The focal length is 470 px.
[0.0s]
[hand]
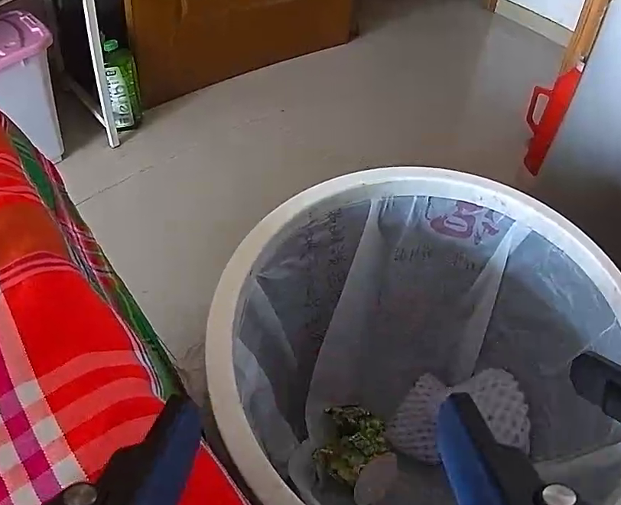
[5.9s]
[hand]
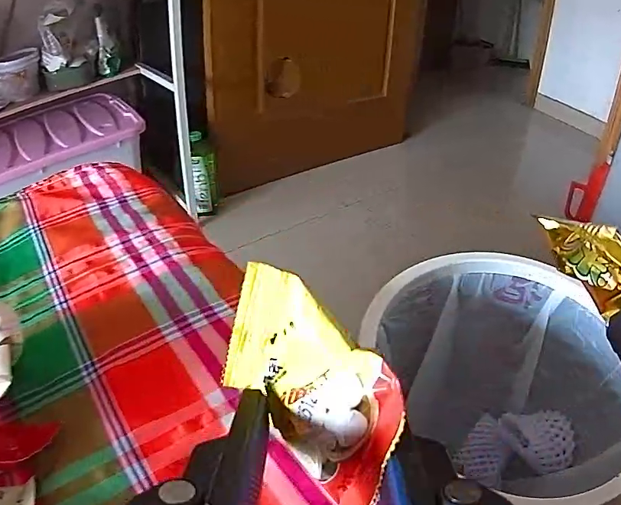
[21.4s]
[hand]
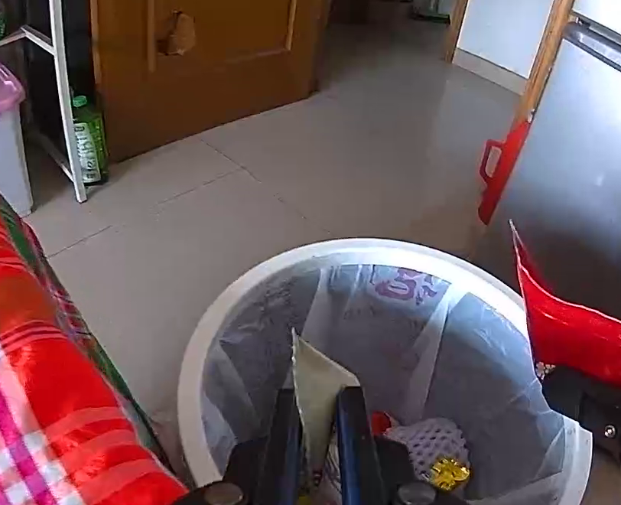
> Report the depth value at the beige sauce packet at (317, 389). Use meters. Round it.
0.12 meters.
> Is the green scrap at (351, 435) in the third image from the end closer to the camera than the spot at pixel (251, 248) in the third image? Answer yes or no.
Yes.
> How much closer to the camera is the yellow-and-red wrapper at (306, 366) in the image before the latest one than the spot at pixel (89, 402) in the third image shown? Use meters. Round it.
0.06 meters.
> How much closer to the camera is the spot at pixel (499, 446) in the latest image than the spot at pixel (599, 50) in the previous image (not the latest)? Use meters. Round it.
1.59 meters.
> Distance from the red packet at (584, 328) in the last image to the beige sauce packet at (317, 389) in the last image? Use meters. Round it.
0.10 meters.
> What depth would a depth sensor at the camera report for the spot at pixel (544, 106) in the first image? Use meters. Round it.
1.04 meters.
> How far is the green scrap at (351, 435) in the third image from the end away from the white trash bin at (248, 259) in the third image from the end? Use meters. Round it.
0.19 meters.
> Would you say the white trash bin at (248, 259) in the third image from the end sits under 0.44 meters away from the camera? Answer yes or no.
Yes.
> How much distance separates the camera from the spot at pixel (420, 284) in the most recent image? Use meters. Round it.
0.34 meters.
